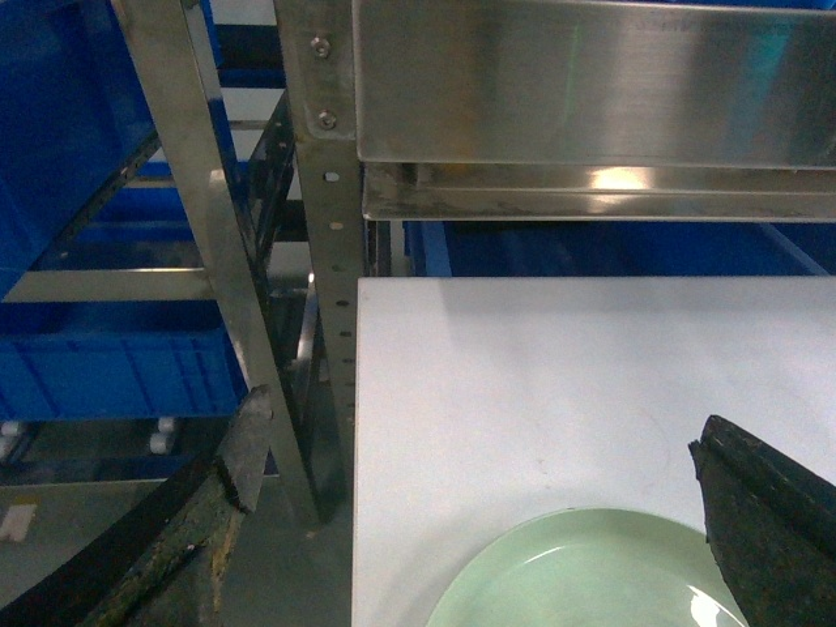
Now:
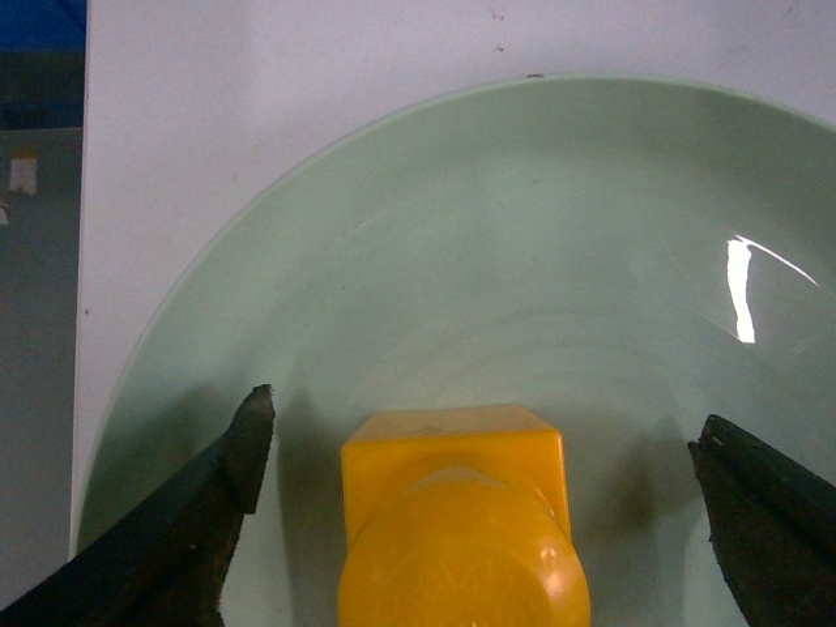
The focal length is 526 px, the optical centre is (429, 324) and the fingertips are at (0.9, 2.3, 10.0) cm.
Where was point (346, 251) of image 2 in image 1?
[495, 589]
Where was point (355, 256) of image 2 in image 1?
[499, 592]
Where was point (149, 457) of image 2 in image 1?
out of view
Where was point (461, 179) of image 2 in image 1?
[544, 551]
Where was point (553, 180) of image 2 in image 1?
[580, 550]
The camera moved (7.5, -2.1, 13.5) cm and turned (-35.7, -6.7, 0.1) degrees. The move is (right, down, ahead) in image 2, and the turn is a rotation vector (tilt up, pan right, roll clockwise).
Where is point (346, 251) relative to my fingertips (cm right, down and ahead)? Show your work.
In image 1: (495, 589)
Lens distortion: small
Without the rotation = (495, 589) rotated by (35.7, 6.7, -0.1) degrees = (551, 242)
Disparity in x = 551 − 346 = 205 px
Pixels from centre = 551 − 429 = 122 px
Depth = (focal length × move right − pixels from centre × move ahead) / disparity = (526 × 7.5 − 122 × 13.5) / 205 = (3945 − 1647) / 205 = 2298 / 205 = 11.2 cm
Right of the camera = (x − centre x) × depth / focal length = (346 − 429) × 11.2 / 526 = -1.8 cm
Down from the camera = (y − centre y) × depth / focal length = (251 − 324) × 11.2 / 526 = -1.6 cm
Offset = (right, down, depth) − fingertips = (-1.8, -1.6, 11.2) − (0.9, 2.3, 10.0) = (-2.7, -3.9, 1.2) cm
Would closing now pinch that exact spot? no
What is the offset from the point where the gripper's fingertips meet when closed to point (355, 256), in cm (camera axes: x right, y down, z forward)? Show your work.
In image 1: (499, 592)
Lens distortion: small
Without the rotation = (499, 592) rotated by (35.7, 6.7, -0.1) degrees = (555, 245)
Disparity in x = 555 − 355 = 200 px
Pixels from centre = 555 − 429 = 126 px
Depth = (focal length × move right − pixels from centre × move ahead) / disparity = (526 × 7.5 − 126 × 13.5) / 200 = (3945 − 1701) / 200 = 2244 / 200 = 11.2 cm
Right of the camera = (x − centre x) × depth / focal length = (355 − 429) × 11.2 / 526 = -1.6 cm
Down from the camera = (y − centre y) × depth / focal length = (256 − 324) × 11.2 / 526 = -1.4 cm
Offset = (right, down, depth) − fingertips = (-1.6, -1.4, 11.2) − (0.9, 2.3, 10.0) = (-2.5, -3.7, 1.2) cm
Would closing now pinch that exact spot? no
